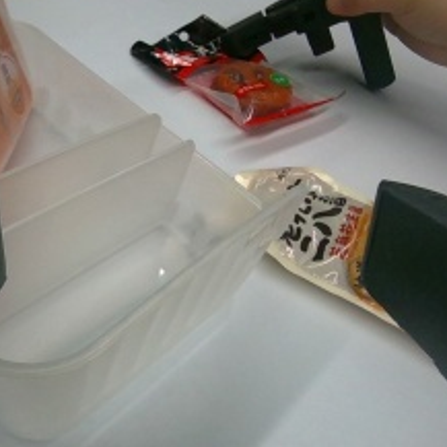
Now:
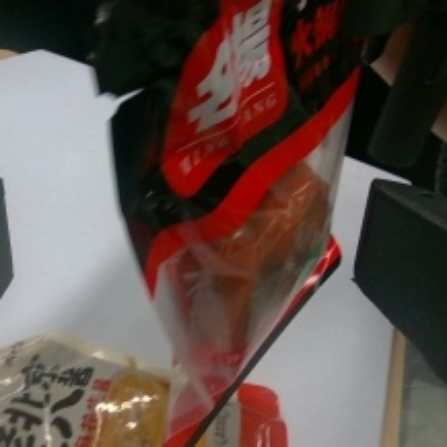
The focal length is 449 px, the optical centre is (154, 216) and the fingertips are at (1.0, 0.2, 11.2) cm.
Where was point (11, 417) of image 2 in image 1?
[293, 214]
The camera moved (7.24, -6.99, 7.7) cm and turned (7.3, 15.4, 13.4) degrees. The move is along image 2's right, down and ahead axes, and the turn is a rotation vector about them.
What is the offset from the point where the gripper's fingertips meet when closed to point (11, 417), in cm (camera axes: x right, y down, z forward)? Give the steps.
In image 1: (293, 214)
Lens distortion: small
With the camera's turn undone = (293, 214) rotated by (-7.3, -15.4, -13.4) degrees = (172, 253)
Parallax in y = 253 - 417 = -164 px
Pixels from centre = 253 - 216 = 37 px
Depth = (focal length * move down - pixels from centre * move ahead) / parallax = (449 * (-6.99) - 37 * 7.7) / (-164) = (-3138.51 - 284.9) / (-164) = -3423.41 / (-164) = 20.9 cm
Right of the camera = (x - centre x) * depth / focal length = (11 - 154) * 20.9 / 449 = -6.7 cm
Down from the camera = (y - centre y) * depth / focal length = (417 - 216) * 20.9 / 449 = 9.4 cm
From the fingertips = (right, down, depth) - fingertips = (-6.7, 9.4, 20.9) - (1.0, 0.2, 11.2) = (-7.7, 9.2, 9.7) cm
Would the fingertips close on that exact spot? no
